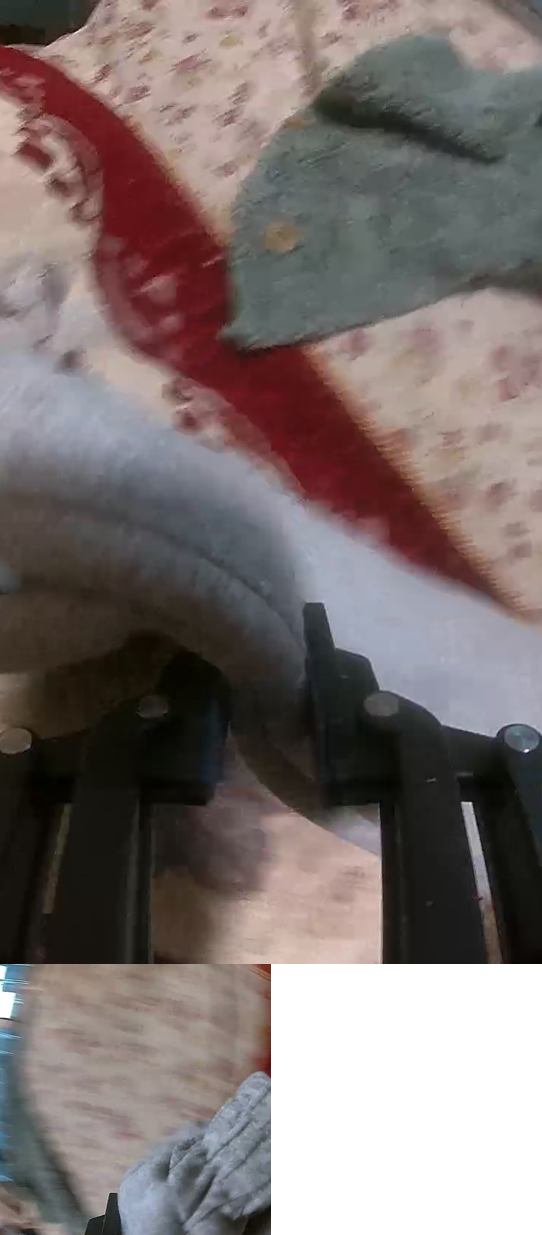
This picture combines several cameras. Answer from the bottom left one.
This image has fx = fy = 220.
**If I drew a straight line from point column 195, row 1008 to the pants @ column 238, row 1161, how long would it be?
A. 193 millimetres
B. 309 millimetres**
B

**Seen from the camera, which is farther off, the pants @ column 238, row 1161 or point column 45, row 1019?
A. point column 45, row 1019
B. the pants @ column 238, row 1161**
A

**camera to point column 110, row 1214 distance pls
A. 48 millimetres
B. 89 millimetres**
B

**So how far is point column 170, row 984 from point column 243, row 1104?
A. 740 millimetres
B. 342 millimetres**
B

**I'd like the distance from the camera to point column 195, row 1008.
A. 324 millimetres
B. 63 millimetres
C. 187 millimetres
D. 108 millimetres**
A

